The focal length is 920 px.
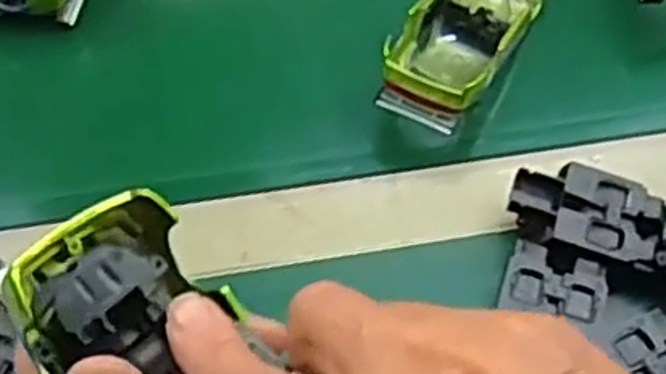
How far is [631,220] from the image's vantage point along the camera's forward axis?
1.370ft

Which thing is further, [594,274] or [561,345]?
[594,274]

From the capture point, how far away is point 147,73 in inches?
20.97

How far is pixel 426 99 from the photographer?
445 millimetres

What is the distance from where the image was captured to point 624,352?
385 millimetres

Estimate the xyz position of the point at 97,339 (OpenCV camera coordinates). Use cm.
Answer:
(-6.5, 4.2, 25.6)

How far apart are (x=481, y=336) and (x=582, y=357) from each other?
0.026m

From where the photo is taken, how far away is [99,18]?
1.765 feet

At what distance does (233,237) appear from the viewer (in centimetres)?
43.2

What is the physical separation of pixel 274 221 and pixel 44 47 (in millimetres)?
196

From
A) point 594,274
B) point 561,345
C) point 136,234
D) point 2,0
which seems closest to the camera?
point 561,345

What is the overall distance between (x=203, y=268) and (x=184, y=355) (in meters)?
0.177

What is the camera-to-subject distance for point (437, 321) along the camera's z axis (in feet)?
0.705

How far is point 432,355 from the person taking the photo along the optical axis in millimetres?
206

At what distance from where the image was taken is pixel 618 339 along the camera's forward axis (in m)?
0.387

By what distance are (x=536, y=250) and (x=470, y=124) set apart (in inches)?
4.31

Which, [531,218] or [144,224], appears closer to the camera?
[144,224]

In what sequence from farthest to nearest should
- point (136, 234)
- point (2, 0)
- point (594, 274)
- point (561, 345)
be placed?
1. point (2, 0)
2. point (594, 274)
3. point (136, 234)
4. point (561, 345)

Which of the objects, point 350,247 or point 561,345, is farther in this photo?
point 350,247

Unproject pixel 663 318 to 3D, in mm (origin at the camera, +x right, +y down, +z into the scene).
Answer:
(142, 56, 395)

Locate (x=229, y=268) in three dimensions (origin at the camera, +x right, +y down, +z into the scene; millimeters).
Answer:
(-47, 37, 426)

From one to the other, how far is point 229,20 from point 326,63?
0.208 ft

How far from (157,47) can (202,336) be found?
12.54 inches
